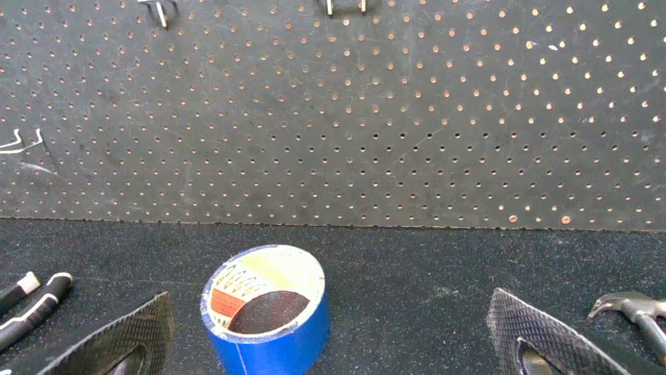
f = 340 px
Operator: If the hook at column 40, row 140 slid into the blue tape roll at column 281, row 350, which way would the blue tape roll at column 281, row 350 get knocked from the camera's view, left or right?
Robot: right
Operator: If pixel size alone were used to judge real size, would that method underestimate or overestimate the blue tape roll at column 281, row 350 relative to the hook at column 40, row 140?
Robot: overestimate
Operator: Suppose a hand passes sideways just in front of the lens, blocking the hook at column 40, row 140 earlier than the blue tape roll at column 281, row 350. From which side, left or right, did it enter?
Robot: left
